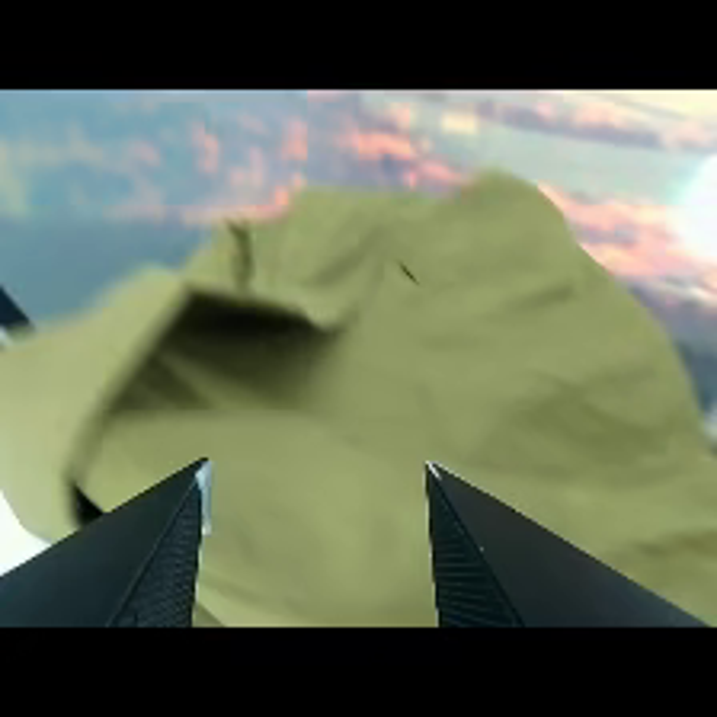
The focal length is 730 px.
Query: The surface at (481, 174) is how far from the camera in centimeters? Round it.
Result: Somewhere near 51 cm.
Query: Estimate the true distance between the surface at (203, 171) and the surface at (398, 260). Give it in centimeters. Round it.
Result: Around 20 cm, point to point.
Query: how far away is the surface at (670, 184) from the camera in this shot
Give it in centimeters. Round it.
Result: 47 cm or so.
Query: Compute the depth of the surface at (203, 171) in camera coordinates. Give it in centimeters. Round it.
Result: Its depth is about 60 cm.
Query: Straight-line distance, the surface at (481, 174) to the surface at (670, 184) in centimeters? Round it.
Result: Close to 12 cm.
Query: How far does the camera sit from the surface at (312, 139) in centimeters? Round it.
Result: About 57 cm from the camera.
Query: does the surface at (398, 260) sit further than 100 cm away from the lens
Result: no
